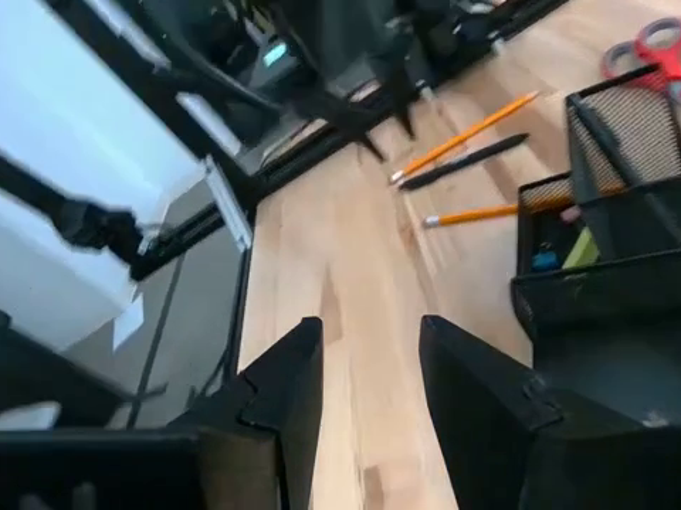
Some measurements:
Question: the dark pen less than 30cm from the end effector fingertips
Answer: No.

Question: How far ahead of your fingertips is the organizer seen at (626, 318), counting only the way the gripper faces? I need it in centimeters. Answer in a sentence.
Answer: Along the gripper's pointing direction, the organizer seen at (626, 318) lies ahead of the fingertips by 15.6cm.

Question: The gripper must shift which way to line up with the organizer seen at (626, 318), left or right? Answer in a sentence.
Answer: Relative to the gripper, the organizer seen at (626, 318) is on the right.

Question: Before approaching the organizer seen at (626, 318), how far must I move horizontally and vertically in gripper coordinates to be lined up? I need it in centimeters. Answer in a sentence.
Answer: Aligning the claw with the organizer seen at (626, 318) in the gripper's frame takes 17.0cm right and 8.0cm down.

